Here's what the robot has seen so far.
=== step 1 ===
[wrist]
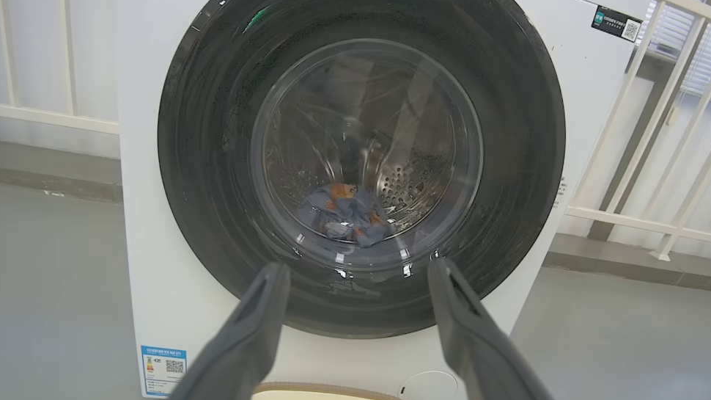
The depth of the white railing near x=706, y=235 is 1151 millimetres.
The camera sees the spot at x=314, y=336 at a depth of 518 millimetres.
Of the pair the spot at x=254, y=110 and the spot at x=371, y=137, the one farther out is the spot at x=371, y=137.
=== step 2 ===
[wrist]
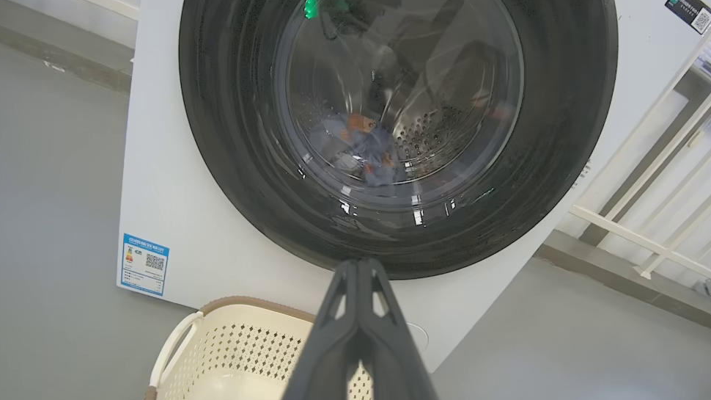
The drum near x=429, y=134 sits 479 millimetres from the camera.
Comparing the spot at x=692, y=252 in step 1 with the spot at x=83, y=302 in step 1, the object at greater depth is the spot at x=692, y=252 in step 1.
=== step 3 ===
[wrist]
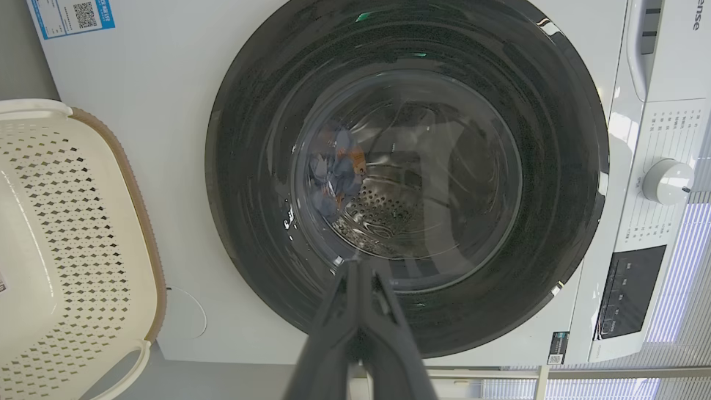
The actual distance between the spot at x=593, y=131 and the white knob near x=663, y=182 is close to 128 millimetres.
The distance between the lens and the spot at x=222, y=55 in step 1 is 353 millimetres.
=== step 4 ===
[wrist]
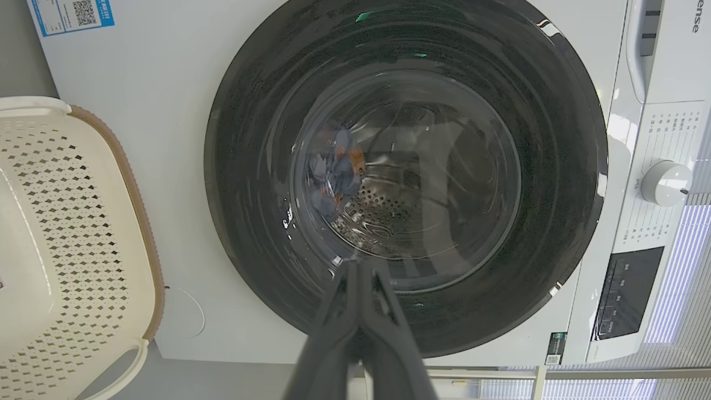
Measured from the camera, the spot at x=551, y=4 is 323 millimetres away.
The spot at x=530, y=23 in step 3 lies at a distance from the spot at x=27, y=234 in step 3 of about 579 millimetres.
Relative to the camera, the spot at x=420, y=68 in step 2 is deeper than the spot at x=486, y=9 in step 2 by 70 millimetres.
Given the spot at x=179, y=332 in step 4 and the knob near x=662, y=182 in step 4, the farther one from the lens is the spot at x=179, y=332 in step 4.
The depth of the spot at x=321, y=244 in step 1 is 500 millimetres.
